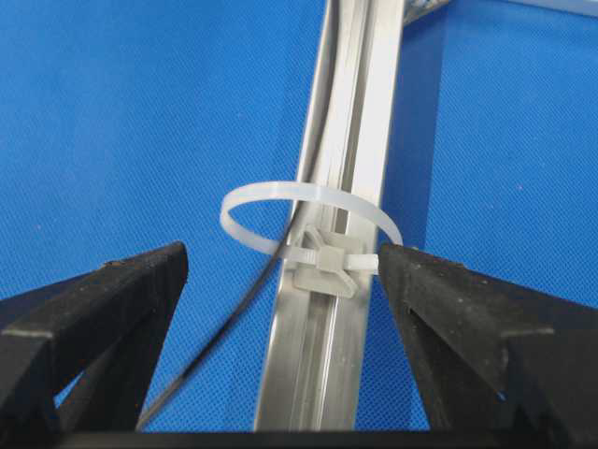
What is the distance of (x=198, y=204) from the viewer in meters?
0.22

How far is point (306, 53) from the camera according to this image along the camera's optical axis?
0.25 metres

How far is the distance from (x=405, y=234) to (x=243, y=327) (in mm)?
68

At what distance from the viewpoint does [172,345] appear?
20.2 centimetres

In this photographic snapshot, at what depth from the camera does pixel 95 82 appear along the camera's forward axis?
9.44 inches

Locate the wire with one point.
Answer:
(216, 336)

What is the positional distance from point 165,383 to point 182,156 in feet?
0.27

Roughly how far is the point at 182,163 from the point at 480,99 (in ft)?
0.40

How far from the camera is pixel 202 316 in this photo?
20.6 cm

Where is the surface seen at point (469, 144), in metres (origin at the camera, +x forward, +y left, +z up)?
(0.236, -0.068, 0.034)

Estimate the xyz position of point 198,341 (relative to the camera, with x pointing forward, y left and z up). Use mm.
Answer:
(203, 32, -36)

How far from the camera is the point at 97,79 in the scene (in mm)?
240

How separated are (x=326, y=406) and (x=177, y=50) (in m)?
0.16

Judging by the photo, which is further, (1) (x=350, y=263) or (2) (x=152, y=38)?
(2) (x=152, y=38)

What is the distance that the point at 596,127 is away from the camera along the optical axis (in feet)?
0.79

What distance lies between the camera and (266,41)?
0.823ft
